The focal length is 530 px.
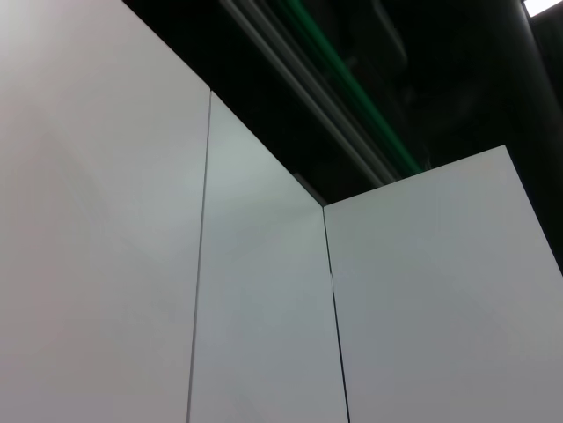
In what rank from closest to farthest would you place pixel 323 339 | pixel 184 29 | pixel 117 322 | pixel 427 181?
1. pixel 117 322
2. pixel 323 339
3. pixel 427 181
4. pixel 184 29

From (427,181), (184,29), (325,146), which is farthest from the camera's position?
(325,146)

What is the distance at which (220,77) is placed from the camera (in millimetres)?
3006

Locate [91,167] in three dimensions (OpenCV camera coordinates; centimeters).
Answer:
(-22.0, -5.5, 64.2)

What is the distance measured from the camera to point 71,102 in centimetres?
66.2

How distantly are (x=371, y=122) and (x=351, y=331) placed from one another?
8.182 feet

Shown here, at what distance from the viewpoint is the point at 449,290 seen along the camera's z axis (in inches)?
39.89

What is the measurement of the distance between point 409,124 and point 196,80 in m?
2.778

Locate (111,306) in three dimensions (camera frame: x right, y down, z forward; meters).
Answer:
(-0.175, 0.098, 0.572)

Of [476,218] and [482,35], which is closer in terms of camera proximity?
[476,218]

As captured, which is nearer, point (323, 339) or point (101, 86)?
point (101, 86)

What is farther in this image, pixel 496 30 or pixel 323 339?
pixel 496 30

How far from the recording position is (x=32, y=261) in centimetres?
51.3

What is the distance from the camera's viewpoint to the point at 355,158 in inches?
136.28

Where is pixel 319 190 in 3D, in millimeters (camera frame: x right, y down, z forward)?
(330, -174, 4005)

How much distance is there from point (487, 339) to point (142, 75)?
712 millimetres

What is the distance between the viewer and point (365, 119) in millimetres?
3354

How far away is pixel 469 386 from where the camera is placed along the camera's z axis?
876 mm

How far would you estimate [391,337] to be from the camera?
3.318 ft

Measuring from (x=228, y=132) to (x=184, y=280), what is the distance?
1.339 feet

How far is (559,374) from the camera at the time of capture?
2.676 feet

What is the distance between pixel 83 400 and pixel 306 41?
2636mm

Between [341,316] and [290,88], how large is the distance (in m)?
2.115
